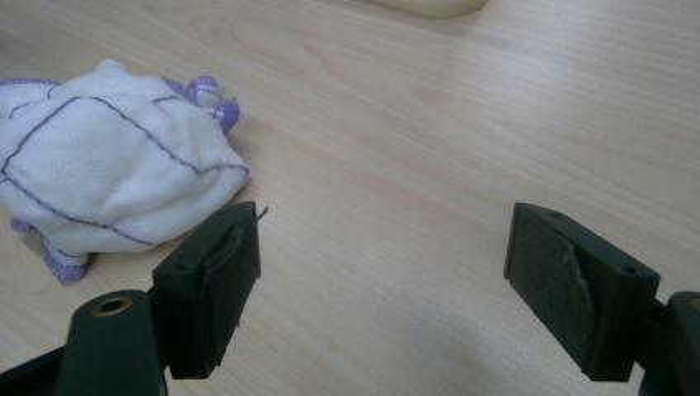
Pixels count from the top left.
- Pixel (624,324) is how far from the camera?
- The distance from the camera to pixel (624,324) comes out to 6.5 cm.
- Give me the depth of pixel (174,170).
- Measured from the camera, pixel (174,170) is 14.9 cm away.
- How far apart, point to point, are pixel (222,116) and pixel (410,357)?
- The real-world distance between pixel (222,116) and pixel (410,357) is approximately 14.0 cm.
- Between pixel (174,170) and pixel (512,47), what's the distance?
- Between pixel (174,170) and pixel (512,47), the distance is 20.5 cm.
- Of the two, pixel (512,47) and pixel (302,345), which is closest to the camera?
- Of pixel (512,47) and pixel (302,345), nearest the camera position is pixel (302,345).
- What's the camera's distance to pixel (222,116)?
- Looking through the camera, pixel (222,116) is about 17.9 cm away.
